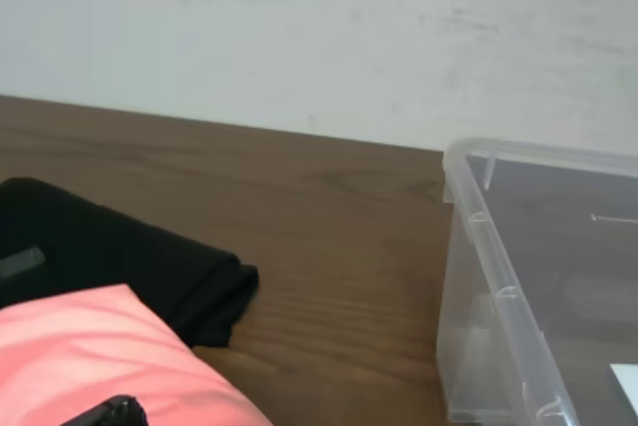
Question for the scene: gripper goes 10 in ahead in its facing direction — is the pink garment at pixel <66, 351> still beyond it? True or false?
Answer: false
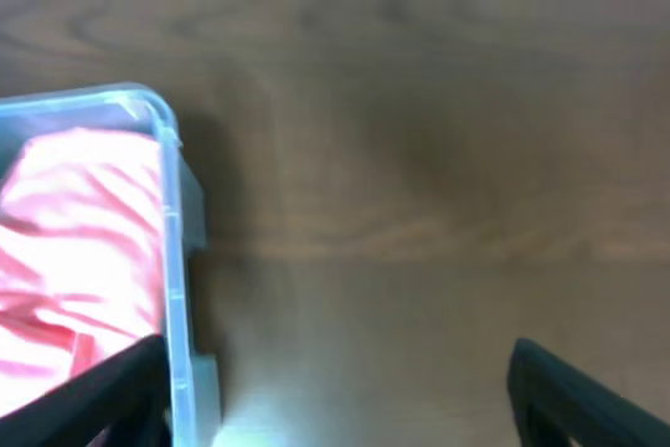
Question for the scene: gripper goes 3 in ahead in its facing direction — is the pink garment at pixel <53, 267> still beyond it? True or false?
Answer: true
